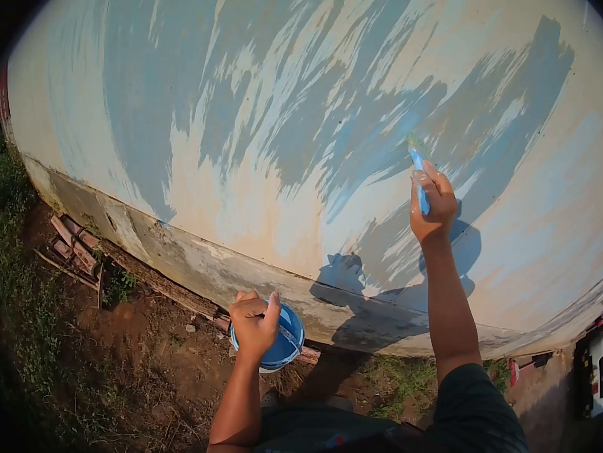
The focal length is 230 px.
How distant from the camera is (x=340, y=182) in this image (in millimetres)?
545

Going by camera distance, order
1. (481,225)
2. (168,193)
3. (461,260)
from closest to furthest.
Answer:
1. (481,225)
2. (461,260)
3. (168,193)

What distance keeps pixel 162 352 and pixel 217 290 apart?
2.111ft

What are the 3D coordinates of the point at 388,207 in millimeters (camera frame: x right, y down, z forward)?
(218, -48, 557)

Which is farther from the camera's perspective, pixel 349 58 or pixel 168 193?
pixel 168 193

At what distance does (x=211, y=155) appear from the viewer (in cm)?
57.9

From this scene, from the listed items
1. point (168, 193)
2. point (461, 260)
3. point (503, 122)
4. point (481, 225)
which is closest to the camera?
point (503, 122)

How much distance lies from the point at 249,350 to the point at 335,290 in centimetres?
58.1

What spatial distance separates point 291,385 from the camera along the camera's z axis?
1.181 metres

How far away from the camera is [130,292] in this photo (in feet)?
4.218

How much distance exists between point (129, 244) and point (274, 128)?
4.479ft

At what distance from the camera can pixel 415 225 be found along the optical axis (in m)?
0.361

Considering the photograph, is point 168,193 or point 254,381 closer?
point 254,381

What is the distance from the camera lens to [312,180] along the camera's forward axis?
0.562 meters

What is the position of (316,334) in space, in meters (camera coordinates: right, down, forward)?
(0.081, 0.638, 1.271)

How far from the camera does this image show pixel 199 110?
48.8cm

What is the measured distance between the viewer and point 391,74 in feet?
1.118

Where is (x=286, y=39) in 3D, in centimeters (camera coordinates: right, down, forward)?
(-3.6, -35.7, 33.6)

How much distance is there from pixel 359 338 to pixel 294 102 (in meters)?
1.243

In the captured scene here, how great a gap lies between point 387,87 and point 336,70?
10.1cm

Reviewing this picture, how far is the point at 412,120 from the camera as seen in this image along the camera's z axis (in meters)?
0.389

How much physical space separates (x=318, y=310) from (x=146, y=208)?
91.4 cm

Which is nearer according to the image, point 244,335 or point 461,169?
point 244,335
